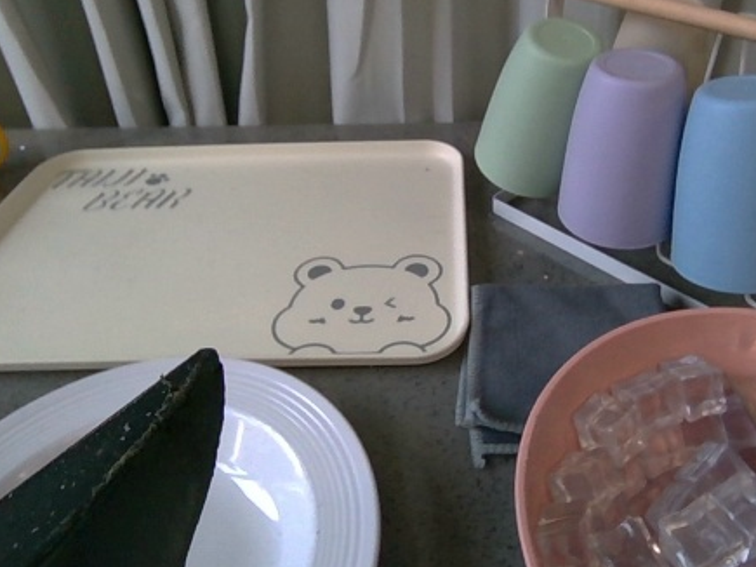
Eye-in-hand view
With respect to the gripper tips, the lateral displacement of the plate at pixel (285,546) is eight centimetres to the left.
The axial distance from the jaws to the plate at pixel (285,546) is twelve centimetres.
